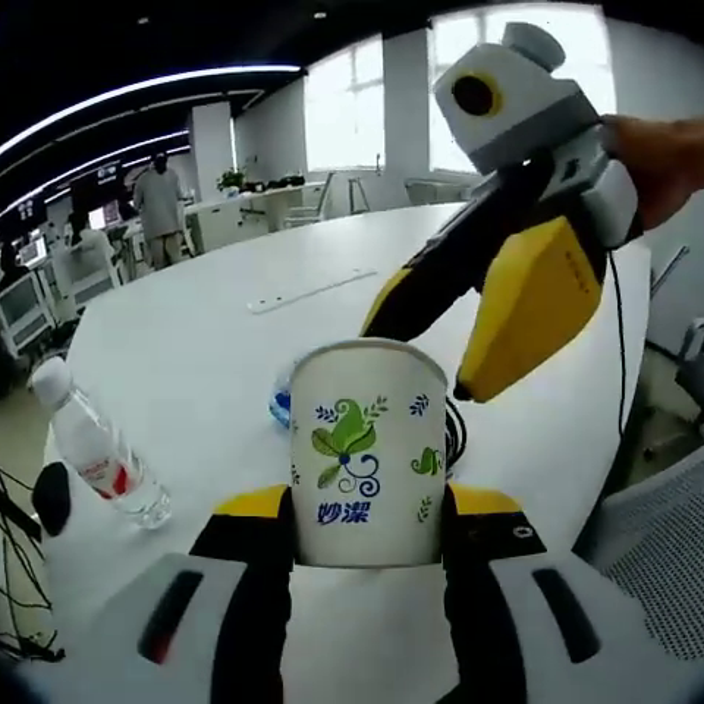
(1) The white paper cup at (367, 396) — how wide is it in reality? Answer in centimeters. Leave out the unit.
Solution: 5.4
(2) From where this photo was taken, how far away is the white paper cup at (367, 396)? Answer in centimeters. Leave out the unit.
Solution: 10.3
